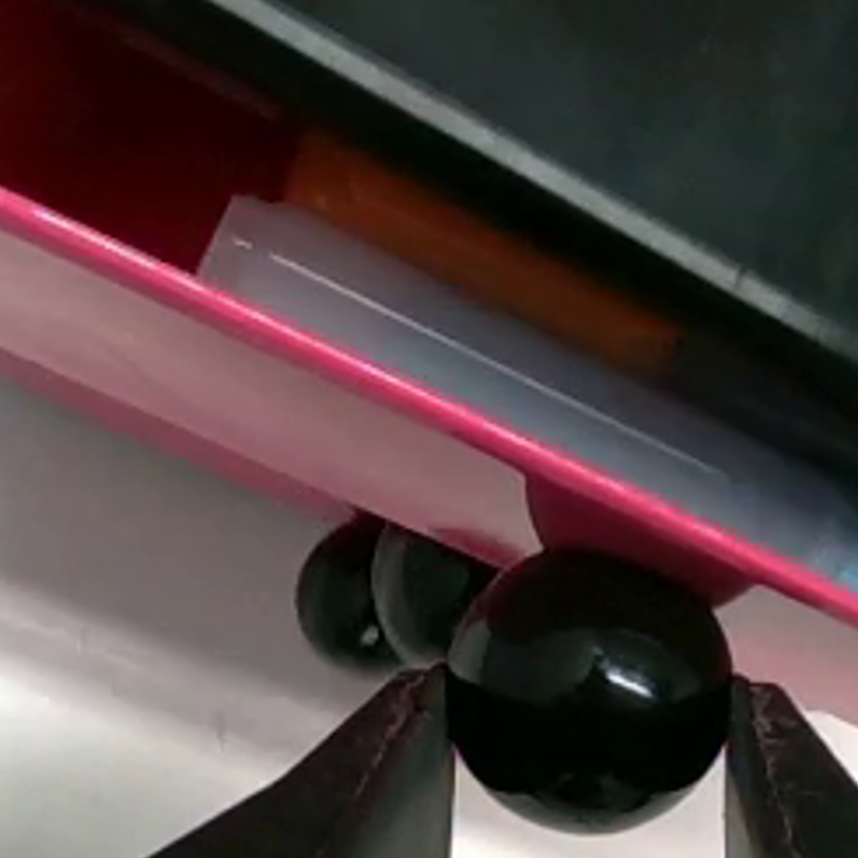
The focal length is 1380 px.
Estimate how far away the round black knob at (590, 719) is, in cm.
14.5
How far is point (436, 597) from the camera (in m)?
0.20
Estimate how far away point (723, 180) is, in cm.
12.4
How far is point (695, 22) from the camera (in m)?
0.12
